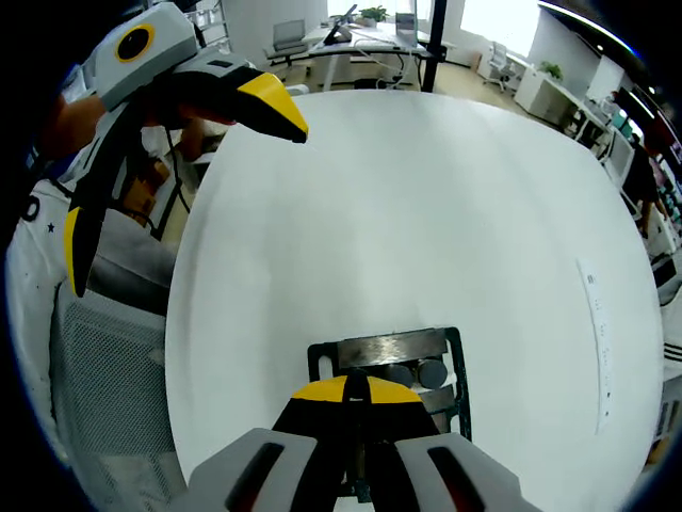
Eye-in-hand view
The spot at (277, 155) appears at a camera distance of 0.296 m.
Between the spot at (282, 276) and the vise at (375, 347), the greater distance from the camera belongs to the spot at (282, 276).
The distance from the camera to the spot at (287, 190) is 0.264 m.
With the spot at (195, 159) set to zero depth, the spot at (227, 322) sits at -0.391 m.
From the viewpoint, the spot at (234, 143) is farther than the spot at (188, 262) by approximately 0.094 m.
